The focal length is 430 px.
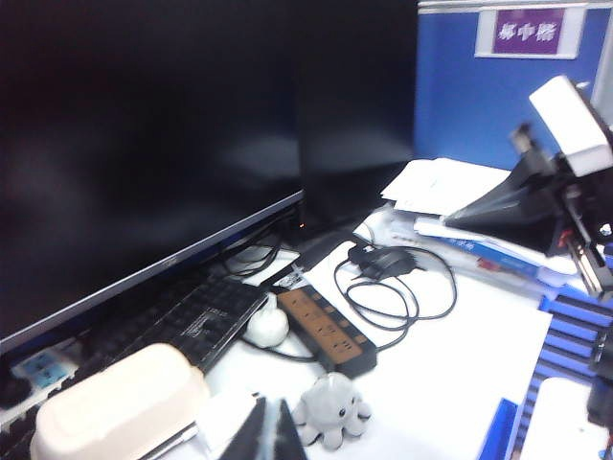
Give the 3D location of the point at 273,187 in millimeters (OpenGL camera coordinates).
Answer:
(-72, 77, -761)

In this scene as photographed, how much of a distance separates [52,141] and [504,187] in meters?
0.45

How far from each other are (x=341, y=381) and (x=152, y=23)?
477 millimetres

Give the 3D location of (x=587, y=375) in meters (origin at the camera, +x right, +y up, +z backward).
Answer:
(0.366, -0.193, -0.585)

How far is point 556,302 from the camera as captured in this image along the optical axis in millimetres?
724

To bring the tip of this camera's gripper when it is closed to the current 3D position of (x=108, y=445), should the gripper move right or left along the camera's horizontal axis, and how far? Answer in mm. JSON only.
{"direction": "left", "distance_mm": 199}

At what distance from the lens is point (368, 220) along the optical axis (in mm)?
995

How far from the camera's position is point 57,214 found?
480 mm

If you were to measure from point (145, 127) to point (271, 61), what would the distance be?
9.50 inches

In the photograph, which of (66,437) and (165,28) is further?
(165,28)

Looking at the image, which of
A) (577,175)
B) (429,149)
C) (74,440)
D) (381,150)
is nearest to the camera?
(577,175)

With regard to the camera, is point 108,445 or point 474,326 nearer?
point 108,445

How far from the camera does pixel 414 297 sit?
735 mm

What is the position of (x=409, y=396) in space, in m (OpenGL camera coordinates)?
(0.122, -0.213, -0.562)

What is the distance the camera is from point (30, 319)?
1.597 ft

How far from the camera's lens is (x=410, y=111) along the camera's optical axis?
0.98m

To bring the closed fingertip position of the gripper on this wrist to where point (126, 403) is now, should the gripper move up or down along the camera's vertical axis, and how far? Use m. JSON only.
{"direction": "down", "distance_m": 0.145}

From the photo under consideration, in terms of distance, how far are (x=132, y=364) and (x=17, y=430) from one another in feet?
0.46

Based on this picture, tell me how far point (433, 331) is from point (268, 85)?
46.1 centimetres

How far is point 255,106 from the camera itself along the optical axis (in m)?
0.68

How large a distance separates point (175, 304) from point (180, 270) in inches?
4.27

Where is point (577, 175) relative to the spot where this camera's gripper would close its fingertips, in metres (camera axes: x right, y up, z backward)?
(0.197, 0.077, -0.217)

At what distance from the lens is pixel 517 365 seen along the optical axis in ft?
1.98

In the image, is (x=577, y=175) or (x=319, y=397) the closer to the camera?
(x=577, y=175)

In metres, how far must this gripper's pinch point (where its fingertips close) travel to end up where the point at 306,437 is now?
0.47

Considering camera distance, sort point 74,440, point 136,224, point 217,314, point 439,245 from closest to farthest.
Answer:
1. point 74,440
2. point 136,224
3. point 217,314
4. point 439,245

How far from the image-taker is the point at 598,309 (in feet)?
2.31
